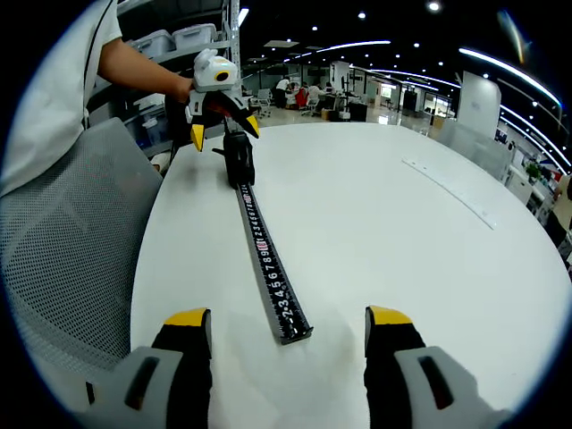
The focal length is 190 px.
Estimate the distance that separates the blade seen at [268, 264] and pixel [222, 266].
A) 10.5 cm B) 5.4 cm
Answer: B
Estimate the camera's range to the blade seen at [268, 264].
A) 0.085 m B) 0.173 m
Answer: B
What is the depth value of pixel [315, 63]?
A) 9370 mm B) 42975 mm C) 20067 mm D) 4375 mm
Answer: D
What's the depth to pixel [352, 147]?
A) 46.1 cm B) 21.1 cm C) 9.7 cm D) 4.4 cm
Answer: A
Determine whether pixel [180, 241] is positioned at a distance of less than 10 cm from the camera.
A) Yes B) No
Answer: B
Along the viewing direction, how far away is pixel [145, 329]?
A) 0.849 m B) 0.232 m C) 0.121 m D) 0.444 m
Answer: C
